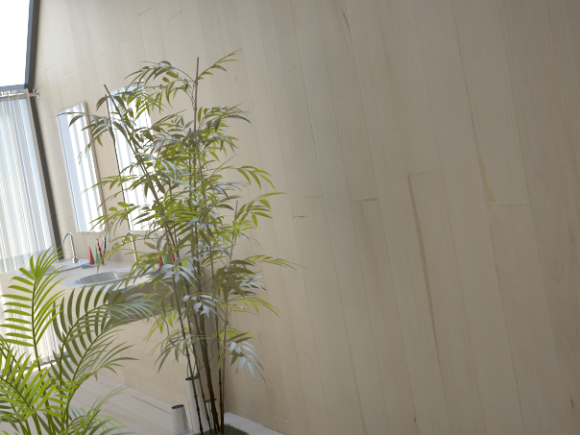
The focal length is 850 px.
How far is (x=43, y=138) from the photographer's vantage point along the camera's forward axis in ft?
21.8

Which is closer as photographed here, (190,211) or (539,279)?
(539,279)

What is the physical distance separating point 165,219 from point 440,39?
1.14 metres

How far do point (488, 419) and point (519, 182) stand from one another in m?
0.83

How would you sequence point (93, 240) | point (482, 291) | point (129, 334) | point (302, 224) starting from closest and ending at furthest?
point (482, 291), point (302, 224), point (129, 334), point (93, 240)

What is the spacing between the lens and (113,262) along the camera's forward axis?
566 centimetres

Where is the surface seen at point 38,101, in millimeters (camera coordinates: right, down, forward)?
(-1933, -898, 6581)

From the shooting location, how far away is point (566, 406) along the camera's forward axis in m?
2.51

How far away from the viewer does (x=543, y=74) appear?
2.32m

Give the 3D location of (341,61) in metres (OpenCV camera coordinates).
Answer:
(0.19, -0.58, 3.12)

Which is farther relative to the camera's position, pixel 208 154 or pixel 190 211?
pixel 208 154

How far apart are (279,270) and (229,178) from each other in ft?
1.82

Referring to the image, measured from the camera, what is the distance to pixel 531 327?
8.41 ft

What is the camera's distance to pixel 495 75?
248cm

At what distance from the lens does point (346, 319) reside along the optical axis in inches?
135

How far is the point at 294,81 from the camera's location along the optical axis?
3422 millimetres

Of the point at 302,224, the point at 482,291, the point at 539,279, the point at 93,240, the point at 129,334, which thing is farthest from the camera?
the point at 93,240

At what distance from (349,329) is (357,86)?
0.99 m

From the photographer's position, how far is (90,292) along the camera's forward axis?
312 centimetres

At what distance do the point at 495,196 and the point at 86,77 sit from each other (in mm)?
3657

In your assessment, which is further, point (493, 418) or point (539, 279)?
point (493, 418)

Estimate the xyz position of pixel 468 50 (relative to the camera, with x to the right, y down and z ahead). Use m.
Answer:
(0.54, -0.51, 2.55)

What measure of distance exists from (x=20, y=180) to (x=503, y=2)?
4918mm
